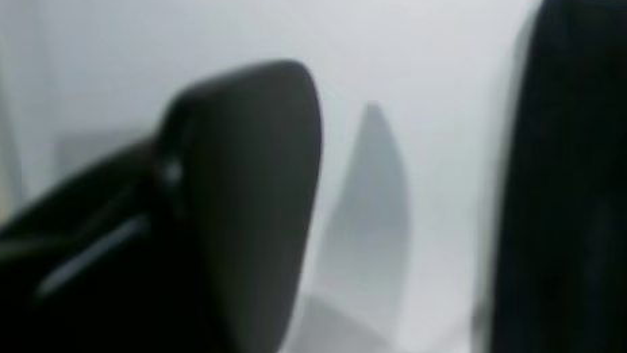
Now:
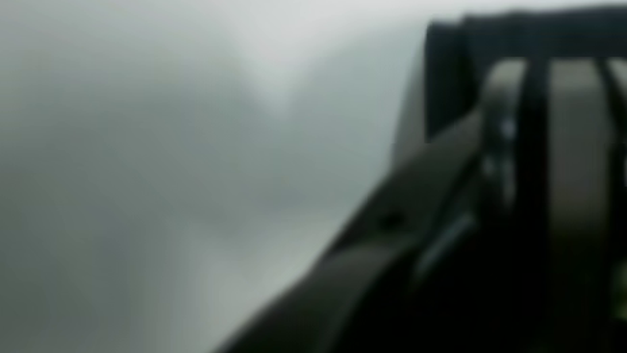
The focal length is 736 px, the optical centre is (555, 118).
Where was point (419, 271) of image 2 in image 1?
on the gripper
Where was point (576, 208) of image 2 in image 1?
moved
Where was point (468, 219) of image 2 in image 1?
on the gripper
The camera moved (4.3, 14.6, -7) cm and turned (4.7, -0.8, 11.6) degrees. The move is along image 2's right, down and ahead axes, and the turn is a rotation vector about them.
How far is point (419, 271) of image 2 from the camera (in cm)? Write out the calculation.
In image 1: it moves with the camera, so can't triangulate
Estimated depth ~ 8.1 cm
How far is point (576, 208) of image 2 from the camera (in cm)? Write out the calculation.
In image 1: it moved, so can't triangulate
Estimated depth ~ 9.9 cm
